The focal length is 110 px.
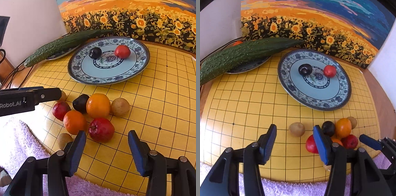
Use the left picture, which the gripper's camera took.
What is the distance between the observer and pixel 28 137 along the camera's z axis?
6.10 inches

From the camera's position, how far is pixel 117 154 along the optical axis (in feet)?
0.389

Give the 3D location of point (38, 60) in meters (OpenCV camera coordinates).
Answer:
(-0.191, -0.120, 0.283)

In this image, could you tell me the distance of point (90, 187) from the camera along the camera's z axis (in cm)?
9.0

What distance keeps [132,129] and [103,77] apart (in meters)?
0.104

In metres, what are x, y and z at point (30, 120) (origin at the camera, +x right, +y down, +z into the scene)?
(-0.149, 0.046, 0.193)

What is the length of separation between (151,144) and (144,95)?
0.249 ft

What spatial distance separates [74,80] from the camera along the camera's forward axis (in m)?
0.186

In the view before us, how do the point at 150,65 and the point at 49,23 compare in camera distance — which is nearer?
the point at 150,65

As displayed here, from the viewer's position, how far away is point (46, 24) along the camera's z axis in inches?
13.29

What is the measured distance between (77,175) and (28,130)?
12.8 centimetres

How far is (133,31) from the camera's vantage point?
0.809 ft

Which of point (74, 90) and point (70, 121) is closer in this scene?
point (70, 121)

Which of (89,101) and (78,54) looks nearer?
(89,101)

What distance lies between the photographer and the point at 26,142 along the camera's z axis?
0.151 metres

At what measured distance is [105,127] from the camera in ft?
0.382

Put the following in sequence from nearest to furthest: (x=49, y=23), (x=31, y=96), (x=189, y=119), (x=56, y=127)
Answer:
(x=31, y=96) → (x=189, y=119) → (x=56, y=127) → (x=49, y=23)

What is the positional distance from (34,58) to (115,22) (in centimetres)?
26.7

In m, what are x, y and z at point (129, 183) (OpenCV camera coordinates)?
(0.036, 0.103, 0.093)

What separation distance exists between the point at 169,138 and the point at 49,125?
192 millimetres

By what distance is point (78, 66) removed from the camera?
0.225 metres

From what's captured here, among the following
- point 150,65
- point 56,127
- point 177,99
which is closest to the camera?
point 177,99

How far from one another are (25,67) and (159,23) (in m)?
0.518
